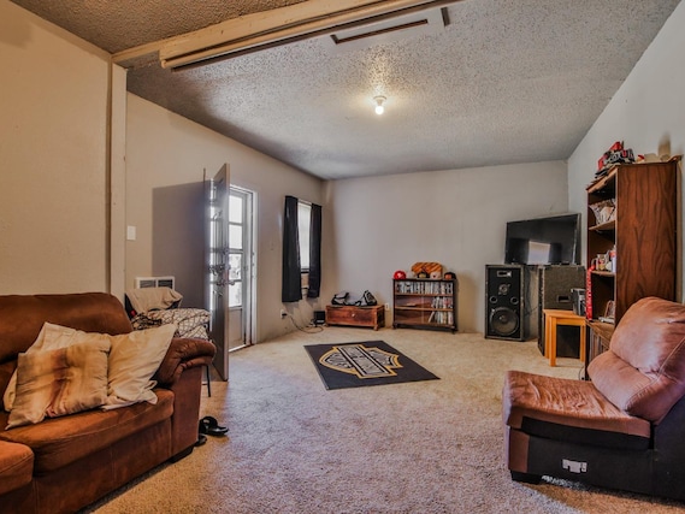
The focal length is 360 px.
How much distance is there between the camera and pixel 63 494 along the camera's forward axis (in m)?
1.51

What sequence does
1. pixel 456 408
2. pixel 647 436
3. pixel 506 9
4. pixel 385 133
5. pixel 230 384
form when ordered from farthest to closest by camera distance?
pixel 385 133, pixel 230 384, pixel 456 408, pixel 506 9, pixel 647 436

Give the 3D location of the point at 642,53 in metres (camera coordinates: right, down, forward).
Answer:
(2.08, -1.41, 2.40)

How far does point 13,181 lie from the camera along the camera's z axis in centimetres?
216

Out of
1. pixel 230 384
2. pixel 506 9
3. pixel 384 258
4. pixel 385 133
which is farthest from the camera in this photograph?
pixel 384 258

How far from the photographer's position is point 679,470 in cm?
148

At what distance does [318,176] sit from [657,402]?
537 centimetres

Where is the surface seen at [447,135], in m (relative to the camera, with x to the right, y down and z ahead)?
(1.22, -1.41, 4.13)

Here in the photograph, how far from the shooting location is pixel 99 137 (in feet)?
8.48

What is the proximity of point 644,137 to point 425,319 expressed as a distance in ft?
12.3

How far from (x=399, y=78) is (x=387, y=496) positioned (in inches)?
111

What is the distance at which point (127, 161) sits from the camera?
3.10 m

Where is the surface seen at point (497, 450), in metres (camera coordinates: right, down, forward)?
(0.88, 1.10, 2.01)

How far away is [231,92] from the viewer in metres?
3.14

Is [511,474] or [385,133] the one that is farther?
[385,133]

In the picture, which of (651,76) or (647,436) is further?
(651,76)

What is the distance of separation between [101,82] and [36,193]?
3.00 feet

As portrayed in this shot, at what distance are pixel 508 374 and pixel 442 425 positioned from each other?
1.89 feet

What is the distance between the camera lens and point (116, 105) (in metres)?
2.67

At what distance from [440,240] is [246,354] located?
10.9 ft

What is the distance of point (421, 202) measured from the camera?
577 cm

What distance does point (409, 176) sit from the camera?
19.2 feet

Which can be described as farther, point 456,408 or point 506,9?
point 456,408
